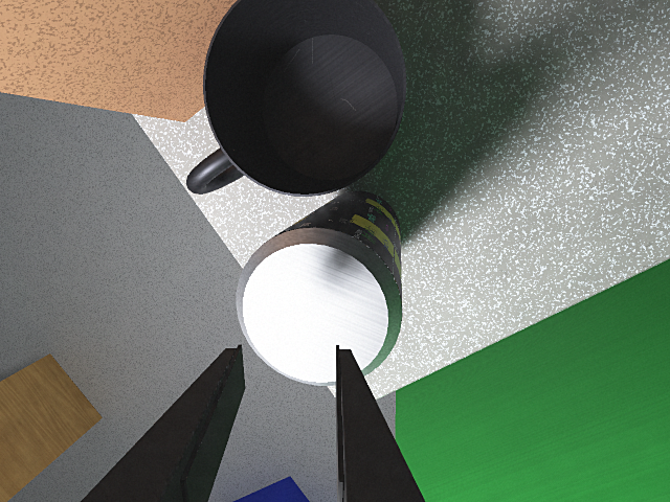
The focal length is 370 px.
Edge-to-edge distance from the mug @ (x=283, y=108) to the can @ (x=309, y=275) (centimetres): 0.5 cm
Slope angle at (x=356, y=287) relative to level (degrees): 0 deg
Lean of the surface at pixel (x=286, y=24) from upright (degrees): 3 deg
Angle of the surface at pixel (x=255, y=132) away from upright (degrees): 4 deg
